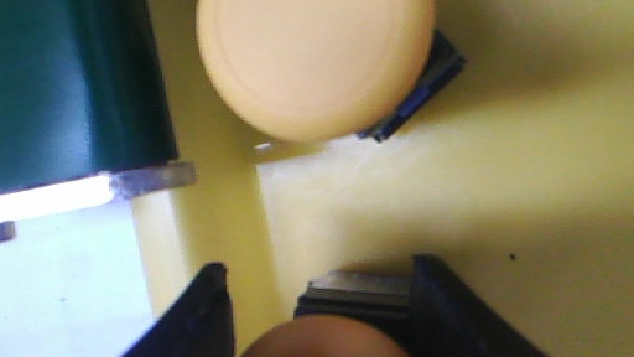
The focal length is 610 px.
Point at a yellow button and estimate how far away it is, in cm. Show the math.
Position in the image: (316, 1)
Edges: (197, 18), (434, 18)
Size in pixels = 434 - 197 = 237 px
Real size ≈ 3.8 cm
Distance from the camera = focal length · real size / size in pixels = 610 · 3.8 / 237 = 9.8 cm
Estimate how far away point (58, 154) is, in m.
0.117
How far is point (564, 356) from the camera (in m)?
0.161
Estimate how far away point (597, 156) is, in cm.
15.7
